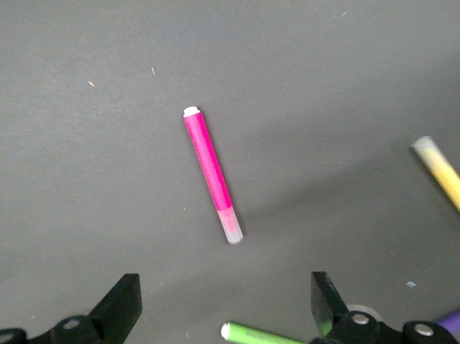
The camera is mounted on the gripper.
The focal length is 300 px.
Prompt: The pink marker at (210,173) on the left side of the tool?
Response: yes

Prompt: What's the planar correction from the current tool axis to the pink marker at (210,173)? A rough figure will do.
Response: The in-plane displacement from the gripper axis to the pink marker at (210,173) amounts to 2 cm left and 6 cm up.

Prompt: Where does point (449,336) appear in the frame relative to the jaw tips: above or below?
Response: Point (449,336) appears below the jaw tips in the frame.

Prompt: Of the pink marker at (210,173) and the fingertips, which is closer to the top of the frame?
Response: The pink marker at (210,173) is nearer the top of the frame than the fingertips.

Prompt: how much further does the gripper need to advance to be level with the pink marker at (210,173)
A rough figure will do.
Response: In the pointing direction, the distance still to close between the jaws and the pink marker at (210,173) is 11 cm.

